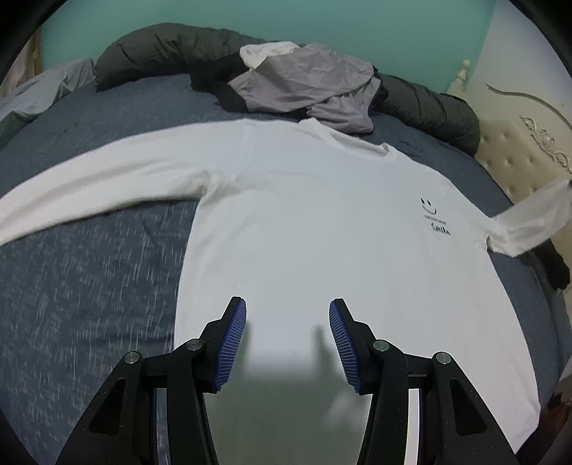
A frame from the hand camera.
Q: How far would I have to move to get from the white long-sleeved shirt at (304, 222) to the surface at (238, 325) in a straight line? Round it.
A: 0.14 meters
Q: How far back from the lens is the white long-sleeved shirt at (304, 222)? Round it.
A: 0.22 meters
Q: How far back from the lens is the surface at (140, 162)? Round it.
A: 0.20 meters
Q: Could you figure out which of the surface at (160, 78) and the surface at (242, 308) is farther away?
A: the surface at (160, 78)
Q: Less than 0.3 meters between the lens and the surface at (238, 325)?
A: yes
